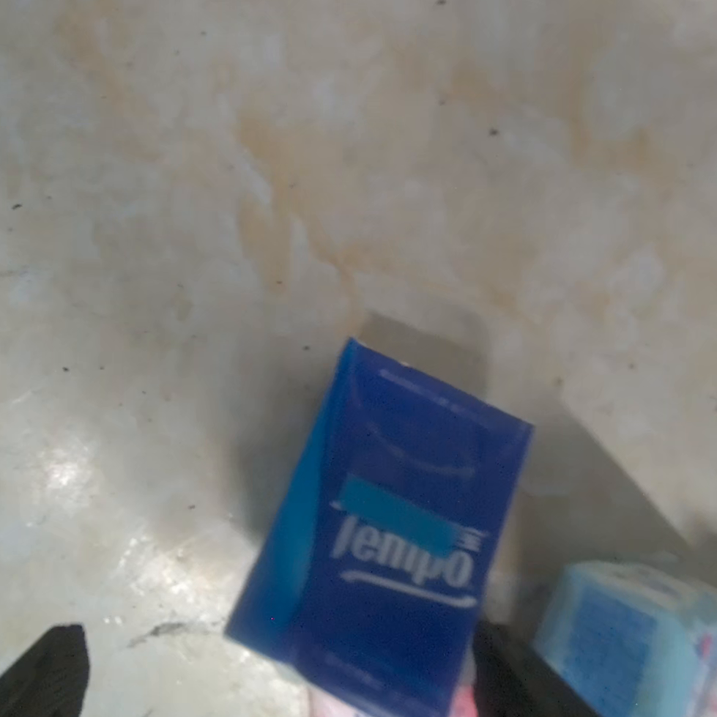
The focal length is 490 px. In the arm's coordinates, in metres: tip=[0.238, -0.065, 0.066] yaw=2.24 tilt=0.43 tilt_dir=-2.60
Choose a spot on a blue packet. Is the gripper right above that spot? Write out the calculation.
Blue packet: pixel (362, 590)
Where the gripper would land: (288, 616)
Offset right in the image ≈ 0.017 m
Offset up in the image ≈ 0.003 m
Image right, in the arm's axes = (cos(yaw), sin(yaw)) = (cos(2.24), sin(2.24)) = (-0.620, 0.784)
Image up, in the arm's axes = (-sin(yaw), cos(yaw)) = (-0.784, -0.620)
Move = offset right × image right + offset up × image up = 0.017 × (-0.620, 0.784) + 0.003 × (-0.784, -0.620) = (-0.013, 0.011) m
New position = tip + move = (0.238, -0.065) + (-0.013, 0.011) = (0.225, -0.054) m
Length of the move = √((-0.013)² + 0.011²) = 0.017 m
Lined up (within 0.02 m)? 0.017 < 0.02, so yes
